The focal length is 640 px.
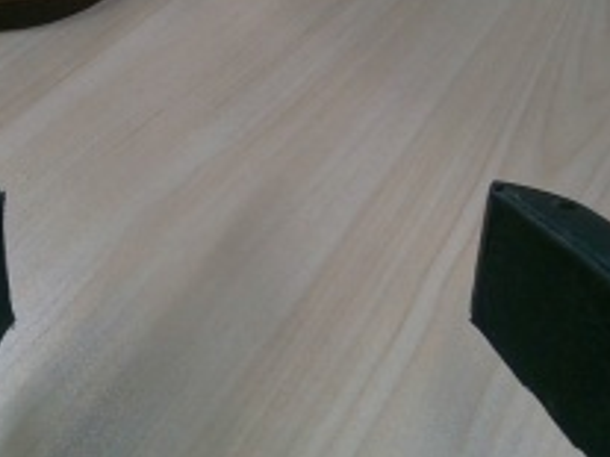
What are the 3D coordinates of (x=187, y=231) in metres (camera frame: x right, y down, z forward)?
(-0.028, 0.001, 0.151)

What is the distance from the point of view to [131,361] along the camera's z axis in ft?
0.432

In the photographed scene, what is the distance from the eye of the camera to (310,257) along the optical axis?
16.0cm

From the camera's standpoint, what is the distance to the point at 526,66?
22.6cm

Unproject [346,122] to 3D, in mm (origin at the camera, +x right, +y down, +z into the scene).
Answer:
(11, -30, 185)

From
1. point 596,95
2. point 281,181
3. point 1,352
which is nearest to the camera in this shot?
point 1,352

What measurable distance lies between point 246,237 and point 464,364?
5.8cm

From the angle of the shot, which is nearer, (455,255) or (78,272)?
(78,272)

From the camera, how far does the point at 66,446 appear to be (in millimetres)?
119

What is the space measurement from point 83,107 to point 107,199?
0.028 m

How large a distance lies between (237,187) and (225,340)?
0.133 feet

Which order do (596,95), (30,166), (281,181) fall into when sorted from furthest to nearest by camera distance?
(596,95) > (281,181) > (30,166)

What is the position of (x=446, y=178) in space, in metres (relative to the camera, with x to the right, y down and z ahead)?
(0.038, -0.014, 0.187)

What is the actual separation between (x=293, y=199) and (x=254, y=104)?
31 millimetres

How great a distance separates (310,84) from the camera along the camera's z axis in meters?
0.189

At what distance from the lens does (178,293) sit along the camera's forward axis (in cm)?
14.3

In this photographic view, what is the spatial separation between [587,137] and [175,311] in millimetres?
146

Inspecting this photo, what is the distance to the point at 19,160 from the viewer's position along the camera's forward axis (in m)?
0.144

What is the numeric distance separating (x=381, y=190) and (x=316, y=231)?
2.5 centimetres

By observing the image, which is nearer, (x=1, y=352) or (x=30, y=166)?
(x=1, y=352)

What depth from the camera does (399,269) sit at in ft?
0.548

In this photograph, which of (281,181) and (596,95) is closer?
(281,181)

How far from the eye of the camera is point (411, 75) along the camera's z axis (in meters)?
0.205
